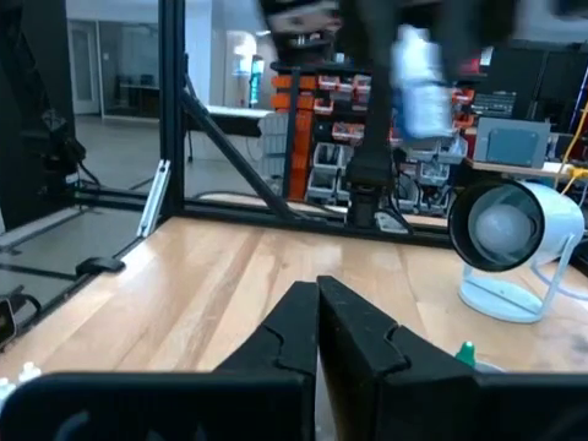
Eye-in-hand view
Operator: Compare the depth of the surface at (x=173, y=244) and the surface at (x=358, y=53). Which is farther?
Robot: the surface at (x=173, y=244)
Operator: Tell me how far it is between the surface at (x=468, y=335) and the surface at (x=480, y=119). Give it in cm. Round it.
Robot: 193 centimeters
Operator: If I'm looking through this camera, how far away is the surface at (x=227, y=268)? Give it in cm. Round it.
Robot: 57 centimeters
